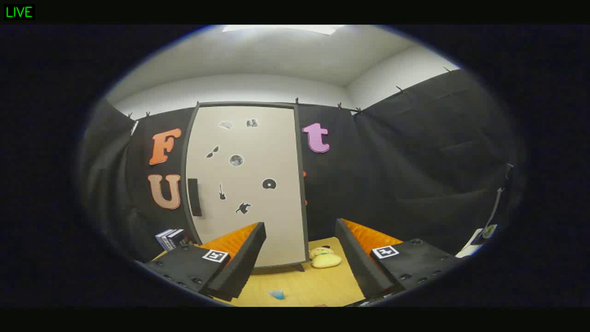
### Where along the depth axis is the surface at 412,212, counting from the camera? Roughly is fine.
81 centimetres

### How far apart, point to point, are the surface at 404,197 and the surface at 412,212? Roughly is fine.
15 centimetres

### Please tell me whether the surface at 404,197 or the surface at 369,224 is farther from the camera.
the surface at 369,224

